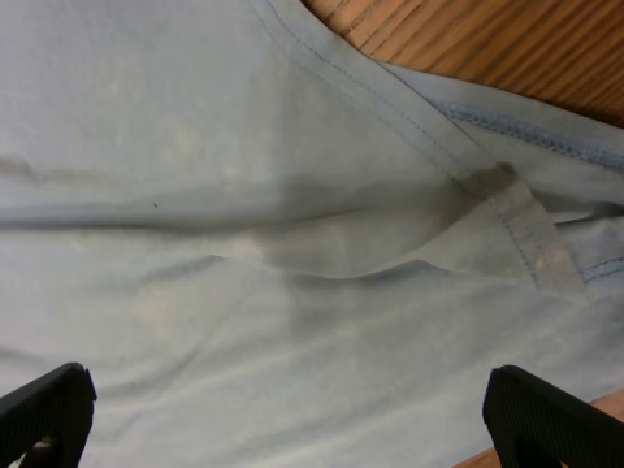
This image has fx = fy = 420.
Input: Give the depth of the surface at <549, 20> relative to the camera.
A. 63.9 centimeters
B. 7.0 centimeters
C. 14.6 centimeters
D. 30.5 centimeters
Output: C.
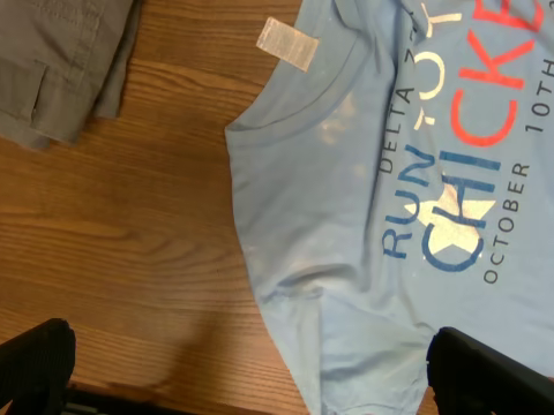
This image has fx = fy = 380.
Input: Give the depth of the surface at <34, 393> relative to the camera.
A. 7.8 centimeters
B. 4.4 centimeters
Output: A.
